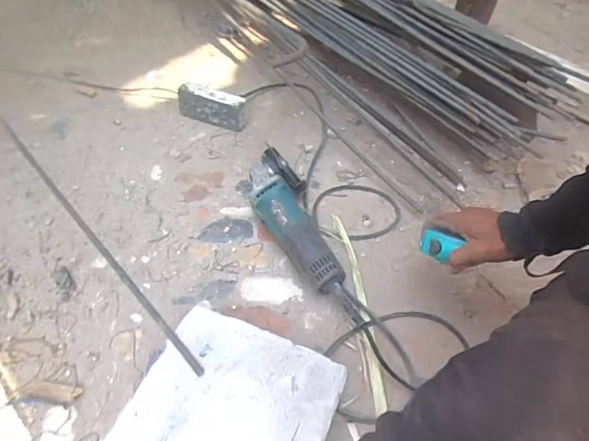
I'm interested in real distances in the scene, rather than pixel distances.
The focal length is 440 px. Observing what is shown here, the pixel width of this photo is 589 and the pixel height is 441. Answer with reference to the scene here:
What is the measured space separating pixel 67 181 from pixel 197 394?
0.502 meters

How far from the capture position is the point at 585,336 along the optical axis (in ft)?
0.971

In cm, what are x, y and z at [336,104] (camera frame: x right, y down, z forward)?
(8.8, -23.9, 90.6)

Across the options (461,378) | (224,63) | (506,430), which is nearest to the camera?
(506,430)

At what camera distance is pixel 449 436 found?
205 millimetres

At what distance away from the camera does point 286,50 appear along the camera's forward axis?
35.34 inches

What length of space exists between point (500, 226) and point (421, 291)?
0.175 m

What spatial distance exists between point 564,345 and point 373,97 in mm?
763

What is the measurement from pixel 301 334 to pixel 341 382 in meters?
0.140

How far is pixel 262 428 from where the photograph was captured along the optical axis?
0.444 m

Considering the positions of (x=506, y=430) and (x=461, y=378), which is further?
(x=461, y=378)

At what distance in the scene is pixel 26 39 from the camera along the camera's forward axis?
40.31 inches

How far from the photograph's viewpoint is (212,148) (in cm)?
83.6

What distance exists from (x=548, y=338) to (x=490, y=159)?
0.548 m

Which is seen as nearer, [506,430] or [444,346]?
[506,430]

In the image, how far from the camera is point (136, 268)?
67.1cm

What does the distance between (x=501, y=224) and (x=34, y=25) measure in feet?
3.610

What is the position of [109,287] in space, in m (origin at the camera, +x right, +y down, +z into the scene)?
(-0.274, 0.100, 0.652)

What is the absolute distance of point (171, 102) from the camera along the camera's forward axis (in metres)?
0.915

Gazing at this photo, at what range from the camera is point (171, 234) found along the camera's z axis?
0.714 meters

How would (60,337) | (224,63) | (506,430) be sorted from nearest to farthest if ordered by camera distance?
(506,430) → (60,337) → (224,63)

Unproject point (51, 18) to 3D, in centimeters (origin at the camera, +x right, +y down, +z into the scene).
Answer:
(-58.7, -48.8, 106.2)
